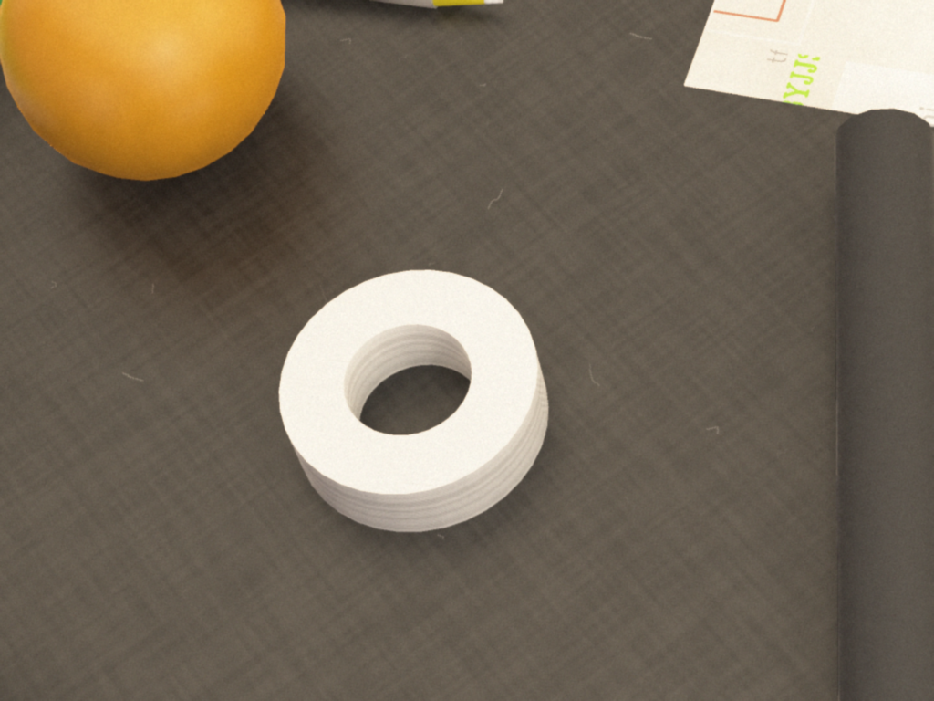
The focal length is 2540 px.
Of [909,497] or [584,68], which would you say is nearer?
[909,497]

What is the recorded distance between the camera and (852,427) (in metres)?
0.59

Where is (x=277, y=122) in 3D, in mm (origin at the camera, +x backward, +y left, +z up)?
(-697, 52, 62)

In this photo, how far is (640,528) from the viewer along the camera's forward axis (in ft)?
2.00

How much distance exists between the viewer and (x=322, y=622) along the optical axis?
611 millimetres

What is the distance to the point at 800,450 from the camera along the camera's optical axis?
2.016 ft

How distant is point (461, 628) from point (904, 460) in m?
0.11

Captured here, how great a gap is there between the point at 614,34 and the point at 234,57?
0.11 meters

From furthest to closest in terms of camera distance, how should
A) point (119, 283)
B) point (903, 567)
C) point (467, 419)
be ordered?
point (119, 283), point (467, 419), point (903, 567)

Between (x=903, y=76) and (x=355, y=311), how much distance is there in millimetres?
159

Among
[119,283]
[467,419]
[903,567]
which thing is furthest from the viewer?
[119,283]

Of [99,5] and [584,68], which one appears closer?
[99,5]

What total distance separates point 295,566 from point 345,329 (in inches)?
2.38

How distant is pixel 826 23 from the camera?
683 millimetres

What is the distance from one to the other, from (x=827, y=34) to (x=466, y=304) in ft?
0.43

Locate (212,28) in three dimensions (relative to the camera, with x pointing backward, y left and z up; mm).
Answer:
(-644, 64, 81)

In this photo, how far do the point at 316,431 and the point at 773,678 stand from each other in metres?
0.12

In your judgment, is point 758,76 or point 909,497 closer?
point 909,497

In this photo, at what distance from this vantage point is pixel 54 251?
68.6 cm

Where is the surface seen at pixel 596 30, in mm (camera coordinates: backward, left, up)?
(-695, -35, 87)

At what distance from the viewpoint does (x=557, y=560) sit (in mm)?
609

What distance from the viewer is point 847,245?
2.027ft

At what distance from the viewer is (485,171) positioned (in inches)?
26.60
